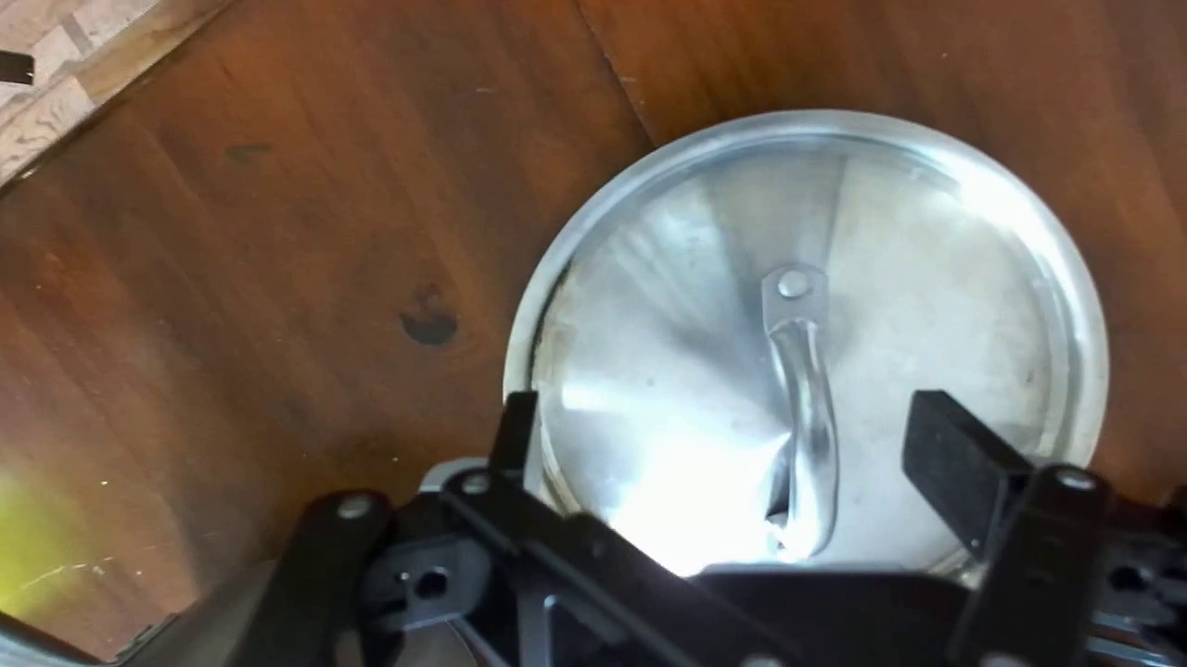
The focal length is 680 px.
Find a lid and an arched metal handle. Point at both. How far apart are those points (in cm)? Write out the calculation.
Lid: pixel (818, 267), depth ≈ 19.8 cm
Arched metal handle: pixel (801, 517), depth ≈ 20.6 cm
Offset across the image ≈ 7.5 cm
Depth offset = 20.6 − 19.8 = 0.8 cm
Distance = √(offset across the image² + depth offset²) = √(7.5² + 0.8²) = 7.5 cm
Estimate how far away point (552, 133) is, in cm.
20.8
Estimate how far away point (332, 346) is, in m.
0.244
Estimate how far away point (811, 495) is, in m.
0.203
